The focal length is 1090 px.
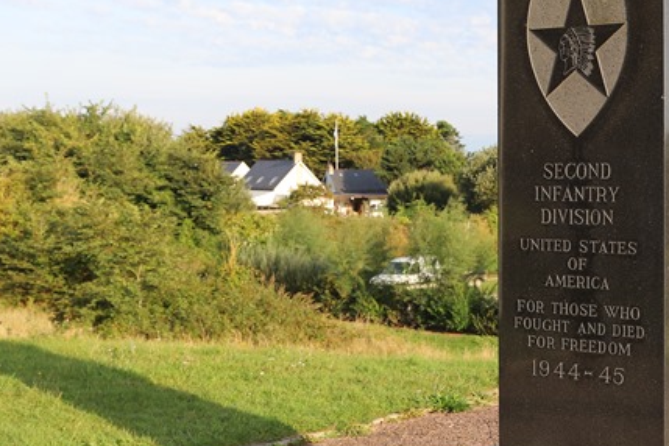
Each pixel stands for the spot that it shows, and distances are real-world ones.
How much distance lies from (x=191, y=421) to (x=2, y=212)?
39.9ft

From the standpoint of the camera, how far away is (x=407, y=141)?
6684 cm

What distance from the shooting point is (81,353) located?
42.7 feet

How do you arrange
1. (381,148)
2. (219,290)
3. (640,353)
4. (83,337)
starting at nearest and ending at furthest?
(640,353) < (83,337) < (219,290) < (381,148)

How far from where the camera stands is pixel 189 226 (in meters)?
24.6

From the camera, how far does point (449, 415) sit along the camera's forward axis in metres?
10.0

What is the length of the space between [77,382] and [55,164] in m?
11.6

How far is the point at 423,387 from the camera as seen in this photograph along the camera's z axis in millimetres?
11136

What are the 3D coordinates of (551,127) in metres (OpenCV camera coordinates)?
(1.05, -0.47, 5.19)

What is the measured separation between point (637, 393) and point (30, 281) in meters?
15.3

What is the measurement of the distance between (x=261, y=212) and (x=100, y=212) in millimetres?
11897

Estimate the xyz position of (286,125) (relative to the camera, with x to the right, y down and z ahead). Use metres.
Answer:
(-3.43, -7.17, 80.60)

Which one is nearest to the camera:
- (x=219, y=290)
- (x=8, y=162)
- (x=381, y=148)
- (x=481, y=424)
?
(x=481, y=424)

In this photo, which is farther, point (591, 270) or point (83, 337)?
point (83, 337)

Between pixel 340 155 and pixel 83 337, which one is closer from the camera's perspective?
pixel 83 337

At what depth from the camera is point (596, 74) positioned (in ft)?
16.5

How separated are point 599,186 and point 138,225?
14.3 meters

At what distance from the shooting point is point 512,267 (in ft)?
17.5

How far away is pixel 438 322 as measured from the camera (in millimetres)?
21909

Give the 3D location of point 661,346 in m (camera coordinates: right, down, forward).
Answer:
(1.50, 0.57, 4.85)

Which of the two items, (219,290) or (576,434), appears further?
(219,290)

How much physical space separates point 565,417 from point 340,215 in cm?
2348

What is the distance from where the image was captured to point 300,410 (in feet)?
32.3
